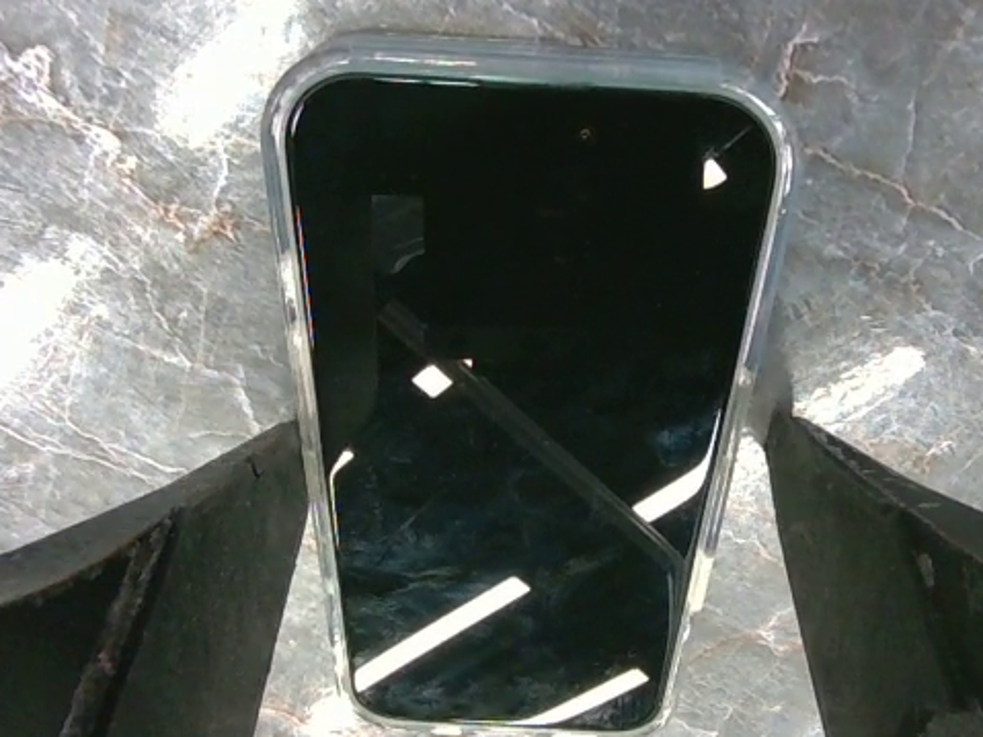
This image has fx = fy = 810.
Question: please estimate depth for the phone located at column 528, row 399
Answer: The camera is 14cm from the phone located at column 528, row 399.

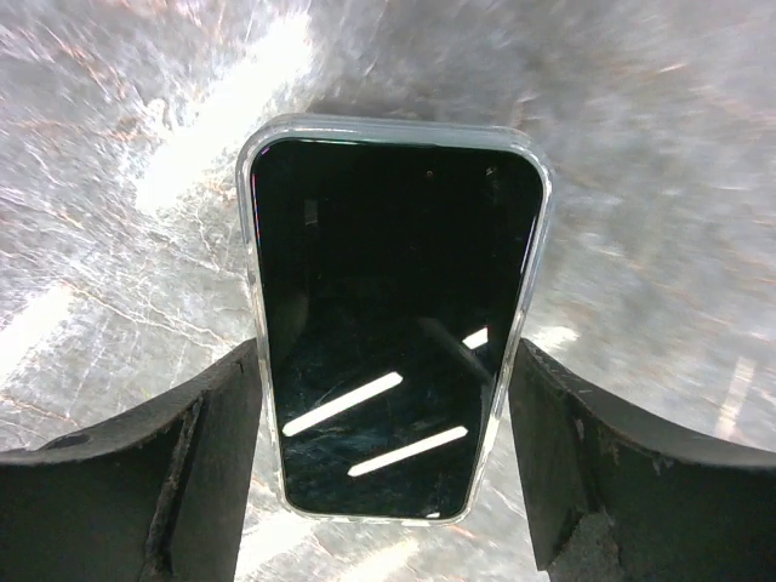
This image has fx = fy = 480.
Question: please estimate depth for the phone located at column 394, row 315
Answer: The camera is 13cm from the phone located at column 394, row 315.

